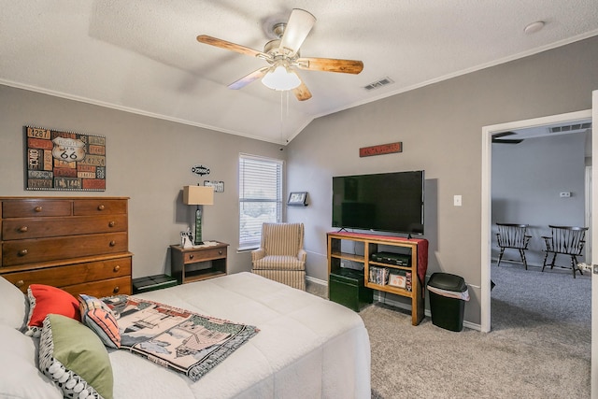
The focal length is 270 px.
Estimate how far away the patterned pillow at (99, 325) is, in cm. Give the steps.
Edge pixels: (78, 297), (120, 340)
True span ≈ 28.6 cm
Span in the image = √((120 − 78)² + (340 − 297)²) = 60 px
Depth = focal length × true span / span in the image = 270 × 28.6 / 60 = 128.7 cm
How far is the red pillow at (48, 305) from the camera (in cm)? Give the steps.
Edge pixels: (27, 312), (80, 312)
True span ≈ 26.3 cm
Span in the image = 80 − 27 = 53 px
Depth = focal length × true span / span in the image = 270 × 26.3 / 53 = 134.0 cm
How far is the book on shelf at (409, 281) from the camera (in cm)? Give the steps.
Edge pixels: (409, 272), (409, 291)
True span ≈ 21.7 cm
Span in the image = 291 − 272 = 19 px
Depth = focal length × true span / span in the image = 270 × 21.7 / 19 = 308.4 cm
